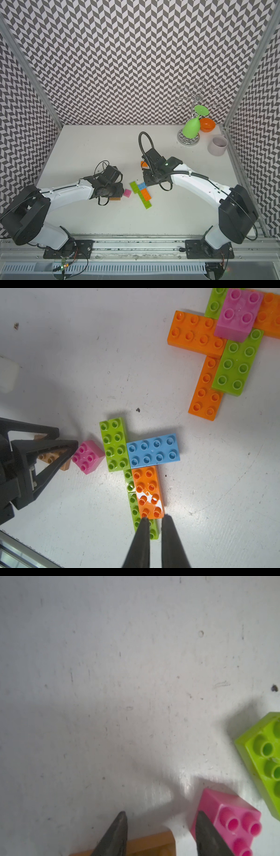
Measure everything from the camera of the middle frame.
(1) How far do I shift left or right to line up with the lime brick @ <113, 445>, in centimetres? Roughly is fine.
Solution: 4 cm left
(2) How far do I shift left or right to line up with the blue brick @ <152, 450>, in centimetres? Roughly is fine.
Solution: 1 cm right
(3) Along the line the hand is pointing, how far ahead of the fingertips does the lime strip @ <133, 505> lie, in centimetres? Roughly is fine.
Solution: 8 cm
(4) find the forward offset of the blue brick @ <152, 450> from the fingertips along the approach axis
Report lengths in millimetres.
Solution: 99 mm
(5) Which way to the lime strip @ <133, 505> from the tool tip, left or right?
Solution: left
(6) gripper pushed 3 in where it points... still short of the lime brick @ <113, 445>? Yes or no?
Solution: yes
